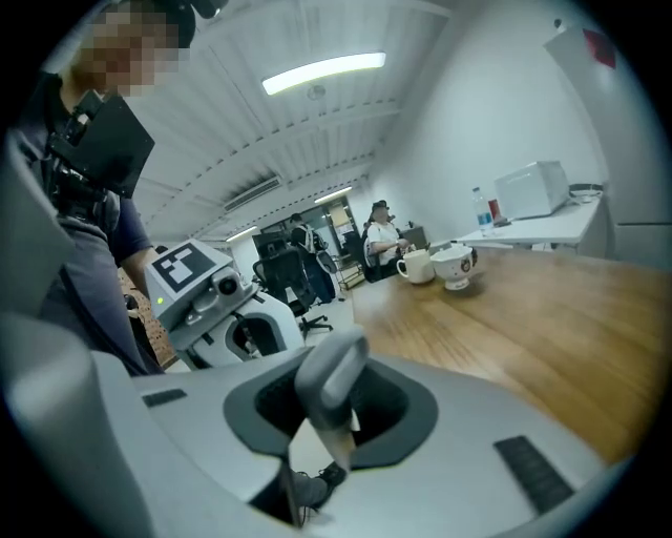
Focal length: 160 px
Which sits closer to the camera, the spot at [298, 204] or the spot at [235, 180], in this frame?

The spot at [235, 180]

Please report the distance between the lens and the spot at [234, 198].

About 3.25 m

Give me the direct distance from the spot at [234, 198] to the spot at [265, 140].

About 1.88 m

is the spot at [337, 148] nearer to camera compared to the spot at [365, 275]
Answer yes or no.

No

